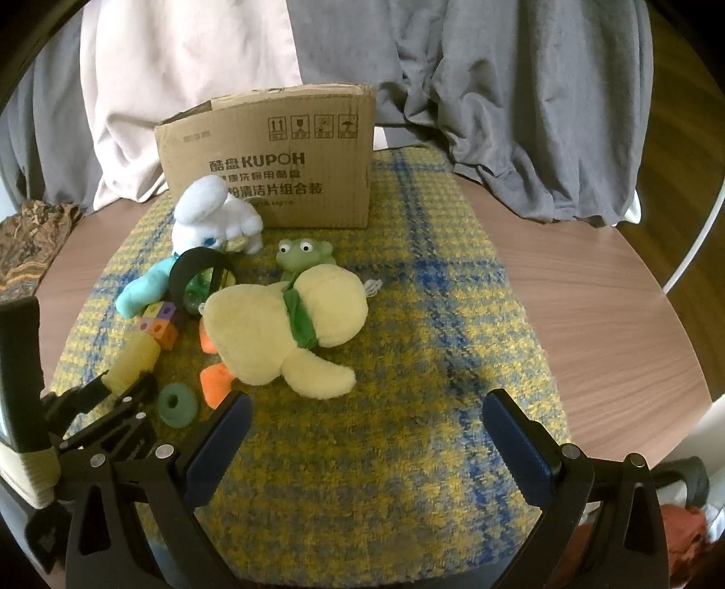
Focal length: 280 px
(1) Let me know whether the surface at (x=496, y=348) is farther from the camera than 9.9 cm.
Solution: yes
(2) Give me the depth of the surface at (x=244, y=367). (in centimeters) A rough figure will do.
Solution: That's 16 cm.
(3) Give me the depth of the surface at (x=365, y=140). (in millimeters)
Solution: 221 mm, roughly.
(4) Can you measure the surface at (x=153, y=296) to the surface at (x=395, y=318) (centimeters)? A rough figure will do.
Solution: Roughly 22 cm in a straight line.
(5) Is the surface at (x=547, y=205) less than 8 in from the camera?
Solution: no
